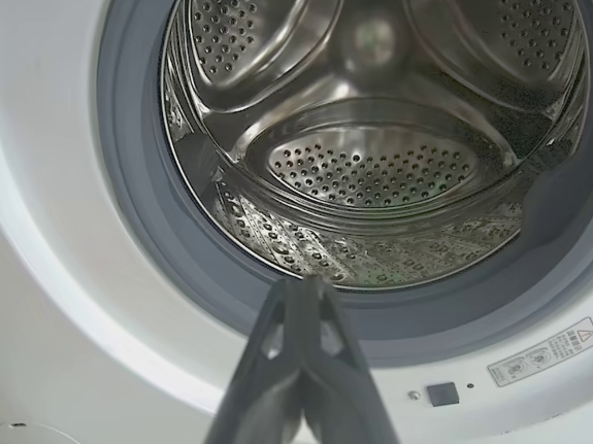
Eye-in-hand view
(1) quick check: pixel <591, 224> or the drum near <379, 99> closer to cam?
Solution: The closer one is pixel <591, 224>.
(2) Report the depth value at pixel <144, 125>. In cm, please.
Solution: Depth: 35.1 cm.
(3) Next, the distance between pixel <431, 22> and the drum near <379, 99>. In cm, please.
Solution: Roughly 11.3 cm in a straight line.
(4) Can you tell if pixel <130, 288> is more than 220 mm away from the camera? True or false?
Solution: true
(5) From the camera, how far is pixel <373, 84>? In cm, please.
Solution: 68.3 cm, roughly.
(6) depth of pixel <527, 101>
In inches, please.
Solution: About 25.7 in.
